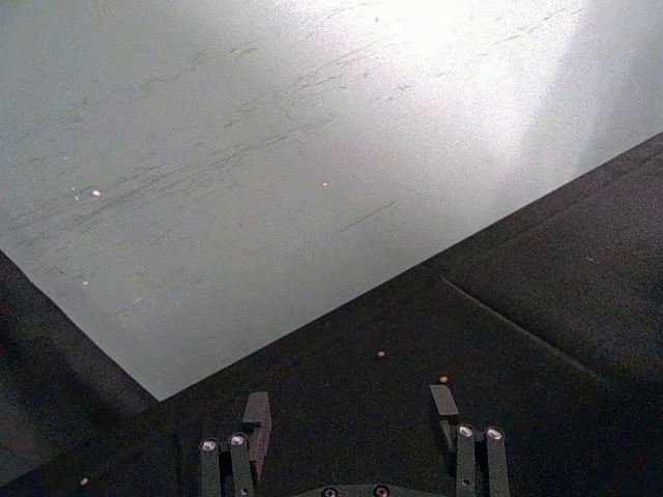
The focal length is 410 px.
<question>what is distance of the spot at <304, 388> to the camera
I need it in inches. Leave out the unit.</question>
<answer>13.5</answer>
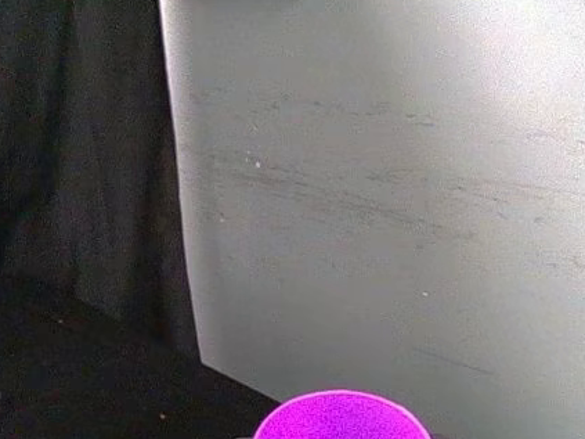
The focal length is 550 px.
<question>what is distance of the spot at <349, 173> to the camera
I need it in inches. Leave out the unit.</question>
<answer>31.7</answer>
